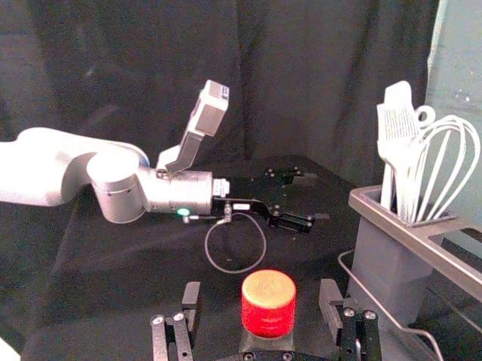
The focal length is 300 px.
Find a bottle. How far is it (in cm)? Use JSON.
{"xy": [268, 291], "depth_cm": 15.1}
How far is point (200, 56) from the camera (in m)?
0.702
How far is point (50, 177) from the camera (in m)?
0.352
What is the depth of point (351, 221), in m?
0.547
